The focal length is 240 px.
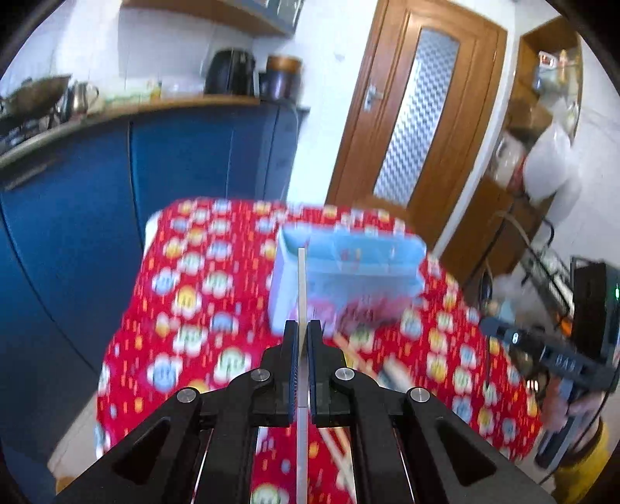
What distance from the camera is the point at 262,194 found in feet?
4.447

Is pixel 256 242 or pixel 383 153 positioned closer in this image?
pixel 256 242

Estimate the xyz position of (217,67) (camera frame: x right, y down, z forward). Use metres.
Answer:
(-0.431, -0.979, 0.822)

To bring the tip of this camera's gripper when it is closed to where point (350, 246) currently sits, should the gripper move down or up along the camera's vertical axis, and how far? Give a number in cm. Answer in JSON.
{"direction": "up", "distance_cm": 5.8}

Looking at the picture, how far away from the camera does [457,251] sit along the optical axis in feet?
4.097

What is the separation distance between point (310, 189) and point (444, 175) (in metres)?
0.946

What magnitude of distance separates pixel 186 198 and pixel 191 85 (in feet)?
1.810

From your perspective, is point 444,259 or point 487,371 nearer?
point 487,371

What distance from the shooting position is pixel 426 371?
0.257 m

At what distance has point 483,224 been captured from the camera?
1.005 metres

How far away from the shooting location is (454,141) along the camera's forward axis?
3.709 ft

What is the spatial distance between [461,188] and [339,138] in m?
0.873

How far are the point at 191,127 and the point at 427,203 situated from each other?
4.736 ft

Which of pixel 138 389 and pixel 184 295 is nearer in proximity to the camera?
pixel 138 389

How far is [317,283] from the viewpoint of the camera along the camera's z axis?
0.225 metres

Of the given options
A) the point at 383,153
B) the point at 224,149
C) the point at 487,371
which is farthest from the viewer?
the point at 383,153

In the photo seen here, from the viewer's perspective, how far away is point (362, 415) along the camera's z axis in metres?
0.061

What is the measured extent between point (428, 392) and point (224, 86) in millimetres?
1279

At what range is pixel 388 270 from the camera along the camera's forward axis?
0.231m

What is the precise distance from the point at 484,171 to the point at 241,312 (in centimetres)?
150.0

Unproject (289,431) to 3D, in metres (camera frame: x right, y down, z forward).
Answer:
(-0.014, 0.154, 0.184)

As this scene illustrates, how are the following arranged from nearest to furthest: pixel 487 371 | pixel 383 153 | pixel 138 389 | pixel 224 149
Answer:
pixel 138 389 < pixel 487 371 < pixel 224 149 < pixel 383 153

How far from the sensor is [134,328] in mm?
219

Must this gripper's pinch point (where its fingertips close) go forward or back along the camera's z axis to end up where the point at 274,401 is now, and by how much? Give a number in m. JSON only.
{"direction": "back", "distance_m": 0.059}

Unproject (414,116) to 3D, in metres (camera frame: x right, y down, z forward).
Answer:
(0.678, -0.920, 1.151)

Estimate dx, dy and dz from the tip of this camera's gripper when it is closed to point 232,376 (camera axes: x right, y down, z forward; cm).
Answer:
(-7.2, 7.6, 8.5)

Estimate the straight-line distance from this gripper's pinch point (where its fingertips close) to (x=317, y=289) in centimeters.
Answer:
10.1
